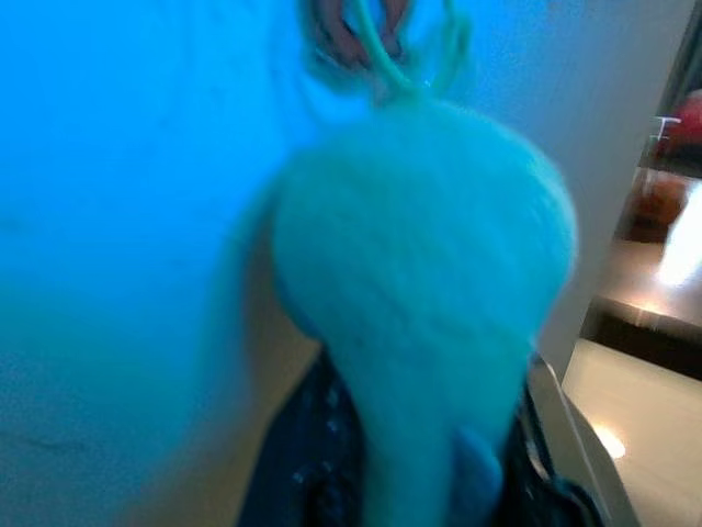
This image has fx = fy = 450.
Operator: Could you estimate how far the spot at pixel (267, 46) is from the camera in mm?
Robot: The distance between the lens and the spot at pixel (267, 46) is 84 millimetres.
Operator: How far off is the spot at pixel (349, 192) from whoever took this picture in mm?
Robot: The camera is separated from the spot at pixel (349, 192) by 70 millimetres.
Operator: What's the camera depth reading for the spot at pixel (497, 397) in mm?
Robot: The distance between the lens and the spot at pixel (497, 397) is 66 millimetres.
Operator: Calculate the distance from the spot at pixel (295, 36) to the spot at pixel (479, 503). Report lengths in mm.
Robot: The segment joining the spot at pixel (295, 36) and the spot at pixel (479, 503) has a length of 88 millimetres.
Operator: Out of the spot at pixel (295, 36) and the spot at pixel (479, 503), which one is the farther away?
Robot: Measured from the camera, the farther of the spot at pixel (295, 36) and the spot at pixel (479, 503) is the spot at pixel (295, 36).
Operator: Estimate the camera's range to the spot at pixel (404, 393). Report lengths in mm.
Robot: From the lens, the spot at pixel (404, 393) is about 65 millimetres away.
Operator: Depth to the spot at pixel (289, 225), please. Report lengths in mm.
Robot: The estimated depth of the spot at pixel (289, 225) from the camera is 73 millimetres.
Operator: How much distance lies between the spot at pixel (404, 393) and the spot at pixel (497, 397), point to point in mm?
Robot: The spot at pixel (404, 393) and the spot at pixel (497, 397) are 14 millimetres apart.
